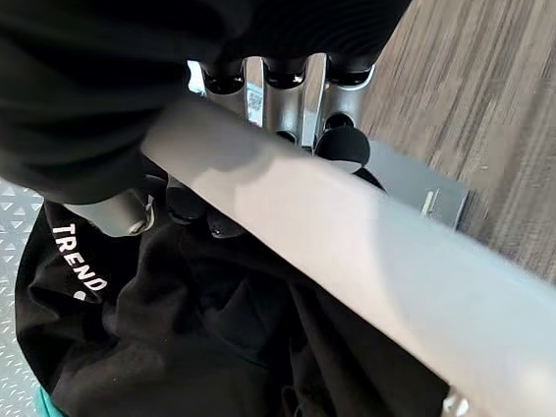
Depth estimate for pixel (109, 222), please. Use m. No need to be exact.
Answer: It's roughly 0.09 metres from the lens.
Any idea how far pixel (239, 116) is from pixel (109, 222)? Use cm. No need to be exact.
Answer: About 5 centimetres apart.
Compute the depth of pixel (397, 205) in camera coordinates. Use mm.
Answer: Close to 76 millimetres.
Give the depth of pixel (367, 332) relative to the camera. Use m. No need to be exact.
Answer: The depth is 0.11 metres.
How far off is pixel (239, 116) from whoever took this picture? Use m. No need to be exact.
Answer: Pixel (239, 116) sits about 0.09 metres away.
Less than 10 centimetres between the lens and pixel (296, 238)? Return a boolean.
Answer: true
